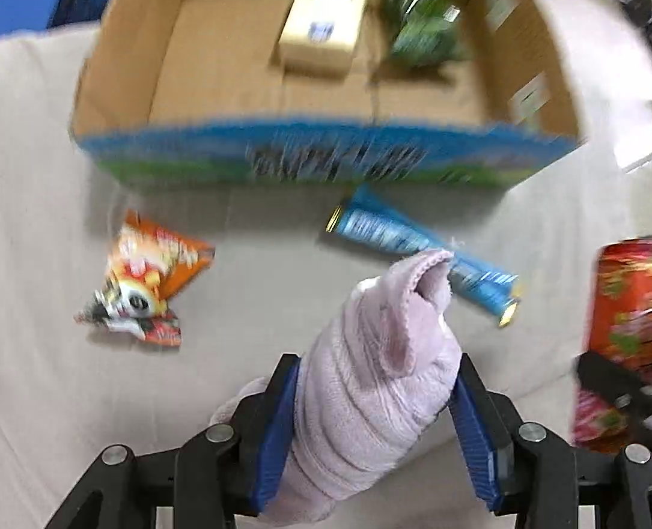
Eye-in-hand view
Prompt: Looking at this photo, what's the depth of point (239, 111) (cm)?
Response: 28.5

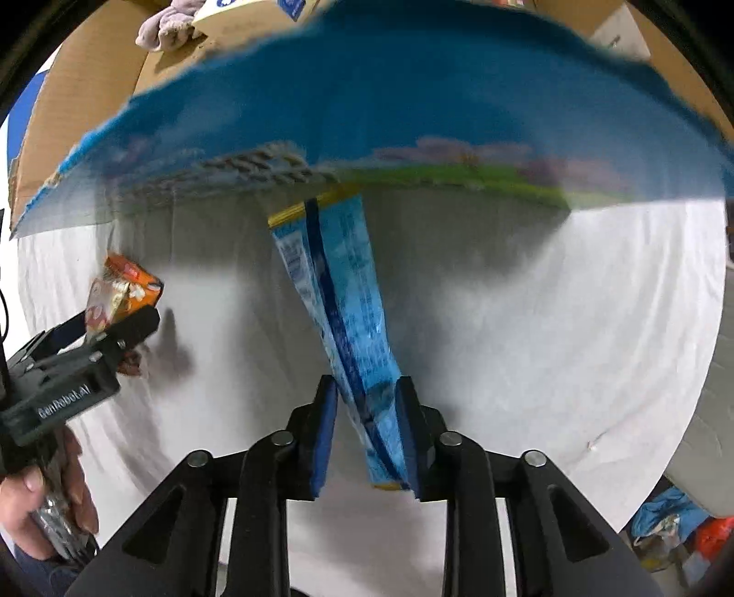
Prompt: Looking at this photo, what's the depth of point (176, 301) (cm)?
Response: 14.7

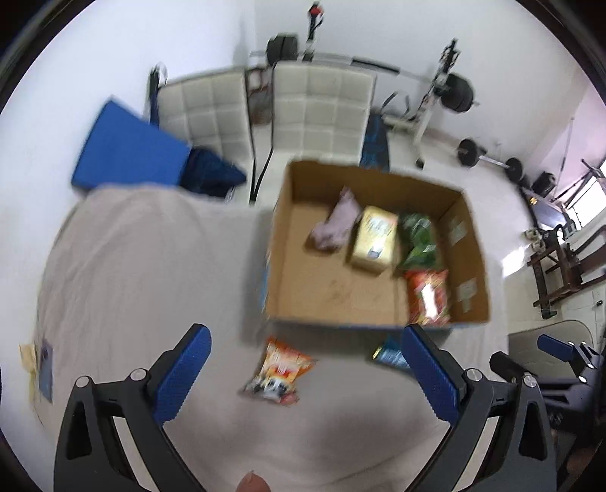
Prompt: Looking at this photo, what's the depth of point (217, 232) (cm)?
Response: 41.1

